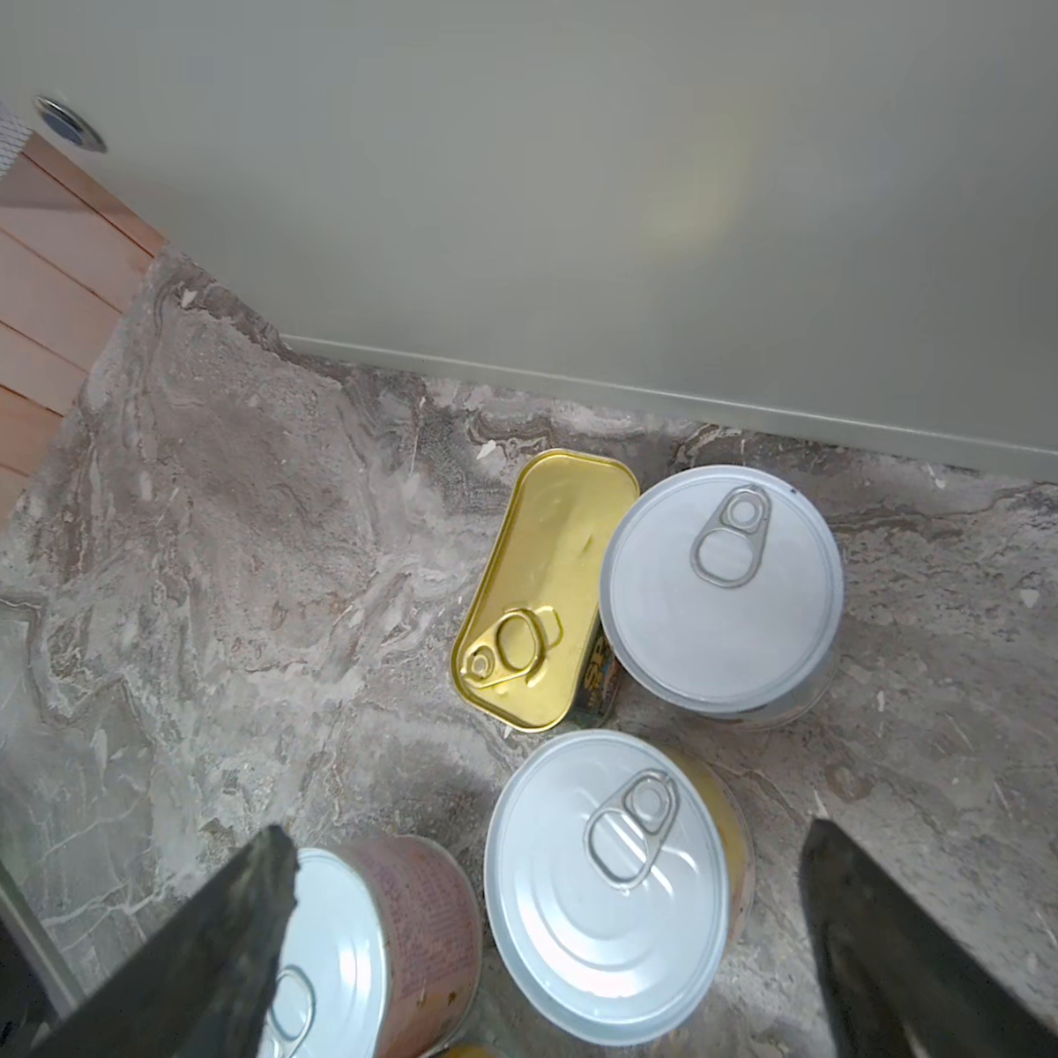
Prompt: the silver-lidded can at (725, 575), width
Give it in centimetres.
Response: 7.4

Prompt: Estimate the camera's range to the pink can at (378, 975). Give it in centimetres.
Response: 18.9

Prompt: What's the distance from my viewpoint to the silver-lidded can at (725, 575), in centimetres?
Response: 18.8

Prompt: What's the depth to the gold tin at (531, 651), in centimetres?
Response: 22.0

